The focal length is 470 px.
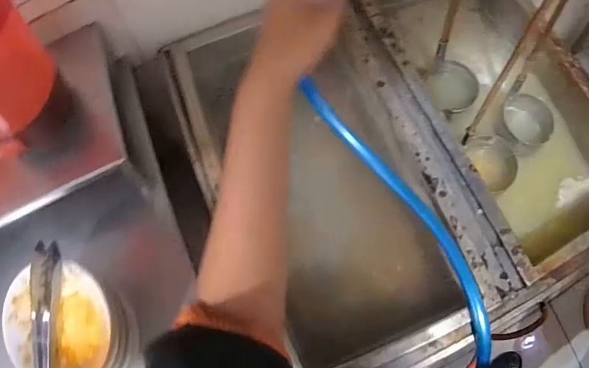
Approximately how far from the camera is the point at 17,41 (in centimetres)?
42.6

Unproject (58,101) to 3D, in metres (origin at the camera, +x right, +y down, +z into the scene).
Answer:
(-0.322, -0.107, 0.567)

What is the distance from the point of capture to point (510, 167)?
0.684 m

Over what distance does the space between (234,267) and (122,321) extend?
218 mm

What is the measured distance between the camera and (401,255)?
658mm

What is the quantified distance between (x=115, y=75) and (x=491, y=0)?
2.277 ft

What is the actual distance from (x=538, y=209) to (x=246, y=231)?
55.3 centimetres

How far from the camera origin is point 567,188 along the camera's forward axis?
27.30 inches

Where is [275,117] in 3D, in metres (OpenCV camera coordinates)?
(-0.014, -0.049, 0.347)

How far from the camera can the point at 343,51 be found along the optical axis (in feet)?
2.368

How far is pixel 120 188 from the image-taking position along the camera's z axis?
2.048 feet

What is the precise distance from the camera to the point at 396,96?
0.677 meters

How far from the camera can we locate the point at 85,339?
0.496m

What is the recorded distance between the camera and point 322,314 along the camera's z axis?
726 millimetres

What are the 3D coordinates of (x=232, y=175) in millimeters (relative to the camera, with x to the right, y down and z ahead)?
(-48, -7, 365)

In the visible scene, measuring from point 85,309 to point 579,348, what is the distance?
144.3 centimetres
